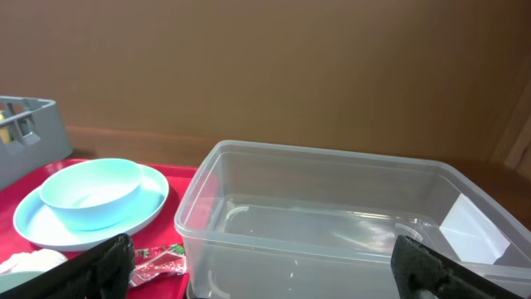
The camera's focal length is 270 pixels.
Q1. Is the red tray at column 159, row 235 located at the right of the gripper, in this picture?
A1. No.

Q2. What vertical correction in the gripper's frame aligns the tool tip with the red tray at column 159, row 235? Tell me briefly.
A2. The gripper should go 6.7 in down.

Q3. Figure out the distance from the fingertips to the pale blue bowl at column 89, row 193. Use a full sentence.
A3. From the fingertips, the distance to the pale blue bowl at column 89, row 193 comes to 15.8 in.

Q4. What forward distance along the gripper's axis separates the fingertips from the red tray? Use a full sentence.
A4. Projected onto the approach axis, the distance from the fingertips to the red tray comes to 7.5 in.

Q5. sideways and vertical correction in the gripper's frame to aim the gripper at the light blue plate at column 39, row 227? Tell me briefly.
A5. The gripper should go 11.0 in left and 6.1 in down.

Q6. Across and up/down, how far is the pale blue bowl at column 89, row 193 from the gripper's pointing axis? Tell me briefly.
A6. Shift 10.3 in left and 6.1 in down.

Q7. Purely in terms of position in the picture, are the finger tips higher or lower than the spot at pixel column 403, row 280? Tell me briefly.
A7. In the picture, the finger tips appear higher than the spot at pixel column 403, row 280.

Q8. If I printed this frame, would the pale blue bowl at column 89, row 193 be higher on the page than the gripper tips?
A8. Yes.

